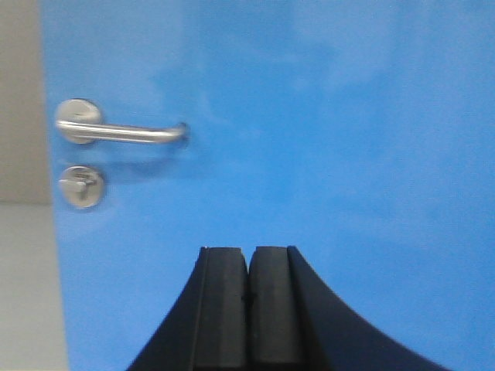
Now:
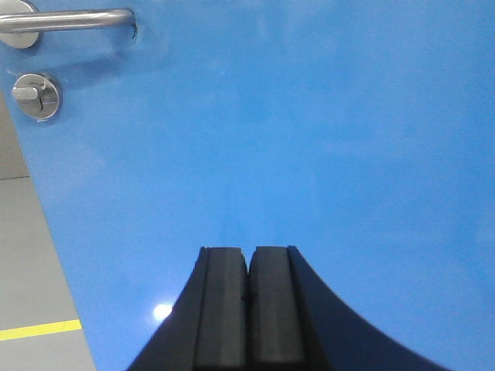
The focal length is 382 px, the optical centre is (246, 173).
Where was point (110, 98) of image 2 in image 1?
[149, 196]
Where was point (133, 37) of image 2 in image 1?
[182, 147]
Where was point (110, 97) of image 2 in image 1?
[150, 195]
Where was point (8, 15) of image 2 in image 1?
[75, 123]
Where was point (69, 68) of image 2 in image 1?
[117, 165]
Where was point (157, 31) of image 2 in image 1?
[205, 145]
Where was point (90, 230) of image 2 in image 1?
[104, 314]
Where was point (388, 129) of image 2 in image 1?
[414, 263]
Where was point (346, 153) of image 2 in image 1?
[369, 280]
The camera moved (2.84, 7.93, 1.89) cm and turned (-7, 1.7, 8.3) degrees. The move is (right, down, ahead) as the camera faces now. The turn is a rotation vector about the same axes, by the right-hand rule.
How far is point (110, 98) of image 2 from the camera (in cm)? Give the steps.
In image 1: (149, 196)
Lens distortion: small
With the camera's turn undone = (149, 196) rotated by (7, -1.7, -8.3) degrees = (138, 164)
Parallax in y = 164 - 98 = 66 px
Pixels from centre = 164 - 173 = -9 px
Depth = (focal length * move down - pixels from centre * move ahead) / parallax = (382 * 7.93 - (-9) * 1.89) / 66 = (3029.26 - (-17.01)) / 66 = 3046.27 / 66 = 46.2 cm
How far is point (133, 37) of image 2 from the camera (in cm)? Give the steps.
In image 1: (182, 147)
Lens distortion: small
With the camera's turn undone = (182, 147) rotated by (7, -1.7, -8.3) degrees = (163, 110)
Parallax in y = 110 - 37 = 73 px
Pixels from centre = 110 - 173 = -63 px
Depth = (focal length * move down - pixels from centre * move ahead) / parallax = (382 * 7.93 - (-63) * 1.89) / 73 = (3029.26 - (-119.07)) / 73 = 3148.33 / 73 = 43.1 cm
